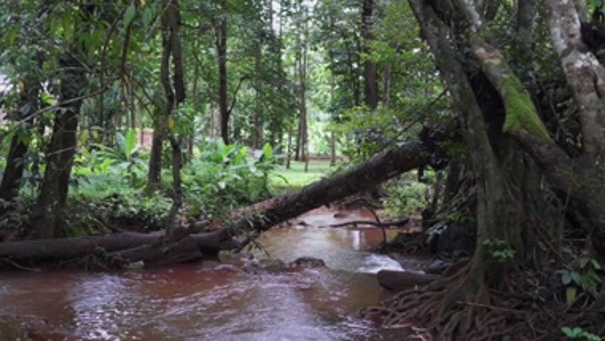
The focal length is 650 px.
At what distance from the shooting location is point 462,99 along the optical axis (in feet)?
22.6

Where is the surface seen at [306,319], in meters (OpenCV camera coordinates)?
(0.04, 1.69, 7.48)

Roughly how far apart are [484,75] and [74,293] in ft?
19.2

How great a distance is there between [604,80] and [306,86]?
29.5 meters

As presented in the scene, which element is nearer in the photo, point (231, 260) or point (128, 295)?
point (128, 295)

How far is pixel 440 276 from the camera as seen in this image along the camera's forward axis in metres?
7.85

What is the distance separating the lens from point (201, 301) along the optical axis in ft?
27.2

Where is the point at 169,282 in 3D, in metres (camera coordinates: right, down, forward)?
(-1.93, 1.63, 9.44)

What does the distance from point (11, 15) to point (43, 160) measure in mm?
2428

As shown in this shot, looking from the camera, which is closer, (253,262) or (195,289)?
(195,289)

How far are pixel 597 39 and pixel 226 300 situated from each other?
5.21m

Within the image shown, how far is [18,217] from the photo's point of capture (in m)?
10.3

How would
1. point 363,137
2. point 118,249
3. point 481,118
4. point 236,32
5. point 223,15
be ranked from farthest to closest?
point 236,32 → point 223,15 → point 363,137 → point 118,249 → point 481,118

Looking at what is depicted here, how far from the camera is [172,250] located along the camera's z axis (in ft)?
34.5

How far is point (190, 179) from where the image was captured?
1439 cm

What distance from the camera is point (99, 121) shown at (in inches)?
332

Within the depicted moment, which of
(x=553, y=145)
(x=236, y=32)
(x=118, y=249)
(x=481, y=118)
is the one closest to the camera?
(x=553, y=145)

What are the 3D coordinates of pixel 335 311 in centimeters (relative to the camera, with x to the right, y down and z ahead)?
(39, 169, 789)

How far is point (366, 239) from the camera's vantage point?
46.3 feet

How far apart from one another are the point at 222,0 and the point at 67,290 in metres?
10.8

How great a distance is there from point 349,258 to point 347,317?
13.3 feet

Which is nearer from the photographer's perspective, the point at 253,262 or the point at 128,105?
the point at 128,105

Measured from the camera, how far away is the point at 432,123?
8943mm
